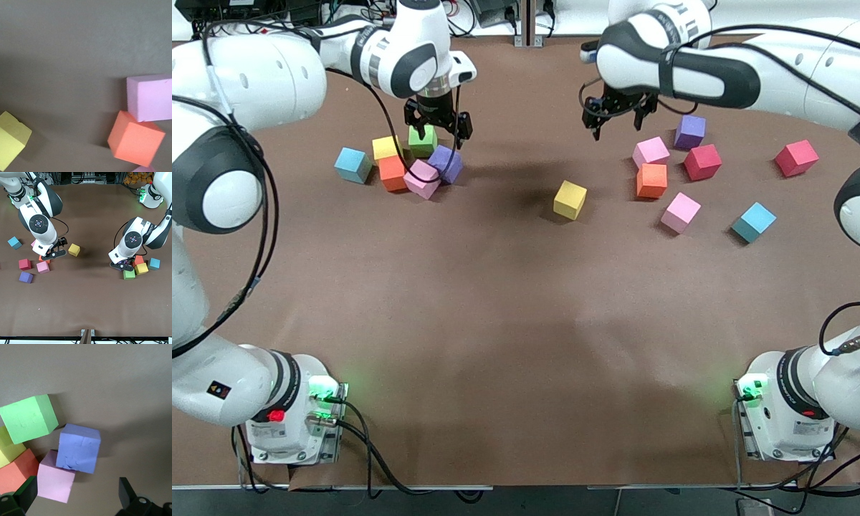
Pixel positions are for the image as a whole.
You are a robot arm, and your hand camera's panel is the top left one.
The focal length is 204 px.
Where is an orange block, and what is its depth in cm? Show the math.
Position in the image: (135, 138)
Edge pixels: (111, 130), (157, 149)
Size in the image = √((157 - 111)² + (149 - 130)²) = 50 px
Physical size ≈ 8.0 cm
Distance from the camera = focal length × physical size / size in the image = 204 × 8.0 / 50 = 32.6 cm
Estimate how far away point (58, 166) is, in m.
0.383
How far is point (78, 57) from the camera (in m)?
0.327
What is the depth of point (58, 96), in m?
0.346
